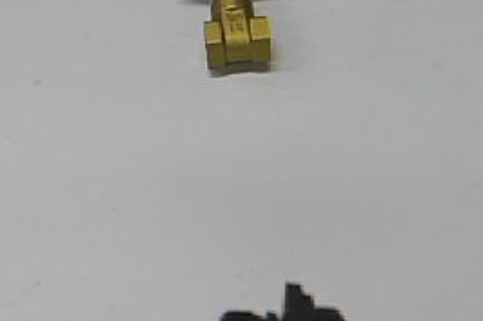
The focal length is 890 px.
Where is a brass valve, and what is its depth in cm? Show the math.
Location: (236, 37)
Endpoints: (204, 24), (257, 16)
Size in pixels = √((257 - 204)² + (24 - 16)²) = 54 px
True size ≈ 2.8 cm
Distance = focal length × true size / size in pixels = 890 × 2.8 / 54 = 46.1 cm
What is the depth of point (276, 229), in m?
0.408
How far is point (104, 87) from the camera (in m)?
0.465
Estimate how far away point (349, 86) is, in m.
0.465
